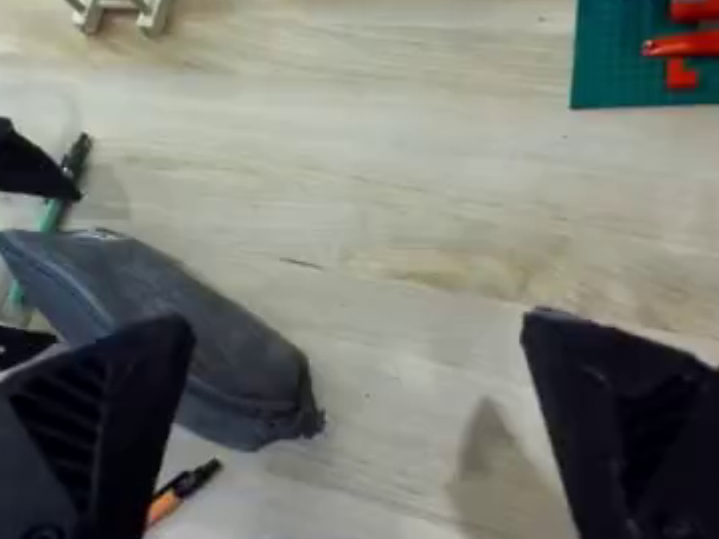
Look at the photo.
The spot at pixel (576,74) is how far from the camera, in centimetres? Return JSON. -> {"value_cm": 46.8}
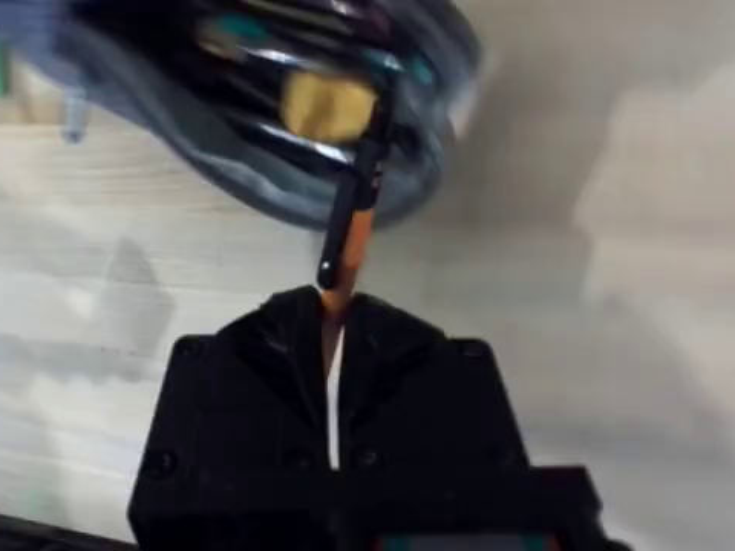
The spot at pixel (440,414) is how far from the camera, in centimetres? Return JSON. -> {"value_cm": 13.1}
